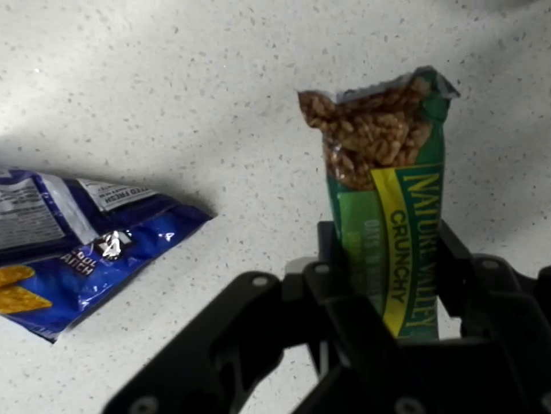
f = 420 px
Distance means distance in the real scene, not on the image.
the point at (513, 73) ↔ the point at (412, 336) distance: 18 centimeters
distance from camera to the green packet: 14 centimeters
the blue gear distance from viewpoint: blue gear not found
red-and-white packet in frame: no
